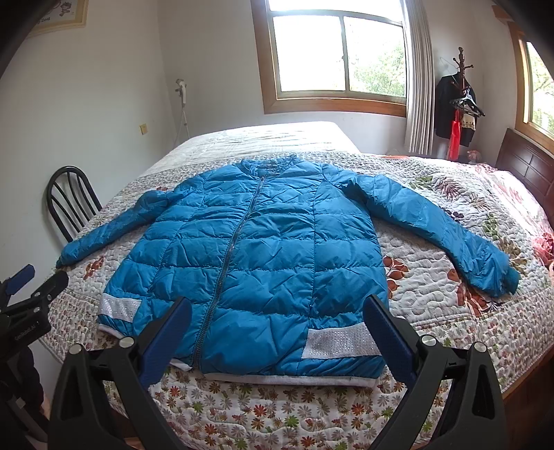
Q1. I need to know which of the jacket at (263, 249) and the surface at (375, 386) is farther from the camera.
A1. The jacket at (263, 249), by depth.

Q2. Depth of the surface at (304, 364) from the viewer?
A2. It's roughly 185 mm from the lens.

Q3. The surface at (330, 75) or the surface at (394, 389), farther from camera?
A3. It would be the surface at (330, 75).

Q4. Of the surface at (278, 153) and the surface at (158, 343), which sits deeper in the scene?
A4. I'd go with the surface at (278, 153).

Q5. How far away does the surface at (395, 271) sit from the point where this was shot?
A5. Estimated at 281 mm.

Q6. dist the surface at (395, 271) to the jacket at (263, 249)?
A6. It's about 203 mm.

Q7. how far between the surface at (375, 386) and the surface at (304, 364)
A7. Roughly 84 mm in a straight line.

